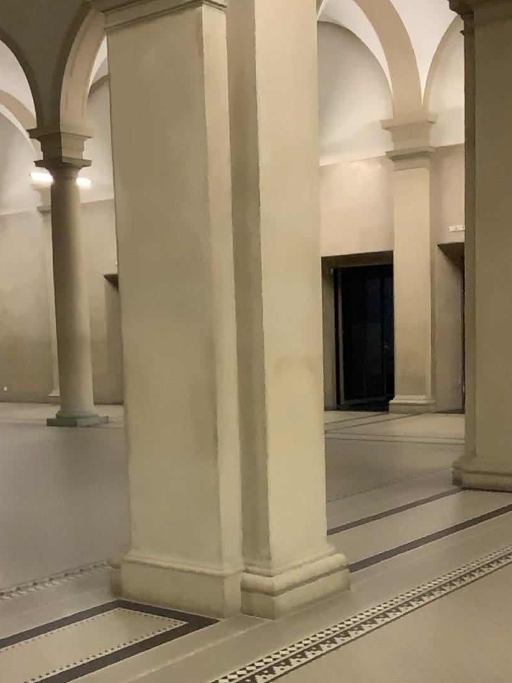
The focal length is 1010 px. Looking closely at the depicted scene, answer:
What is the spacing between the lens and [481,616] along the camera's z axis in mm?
4842

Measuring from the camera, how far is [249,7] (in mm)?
5137

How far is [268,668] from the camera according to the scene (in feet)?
13.8

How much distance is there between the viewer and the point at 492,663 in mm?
4197

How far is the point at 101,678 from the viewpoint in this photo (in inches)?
162
